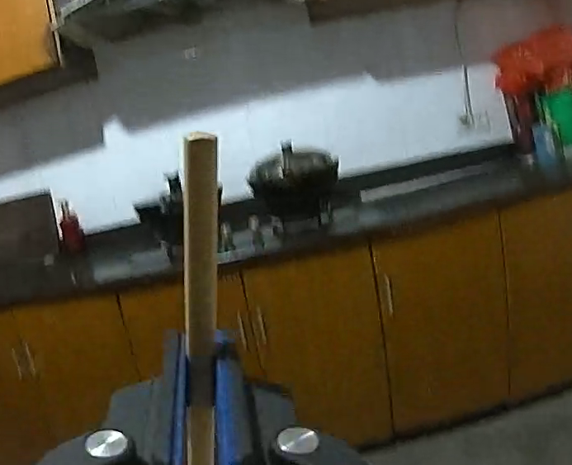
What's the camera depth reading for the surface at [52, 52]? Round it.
Somewhere near 5 feet.
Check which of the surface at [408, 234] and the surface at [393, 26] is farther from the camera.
the surface at [393, 26]
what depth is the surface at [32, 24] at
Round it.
Depth: 5 feet.
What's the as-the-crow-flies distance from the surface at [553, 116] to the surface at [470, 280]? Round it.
That's roughly 3 feet.
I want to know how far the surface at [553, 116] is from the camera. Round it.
Close to 6 feet.
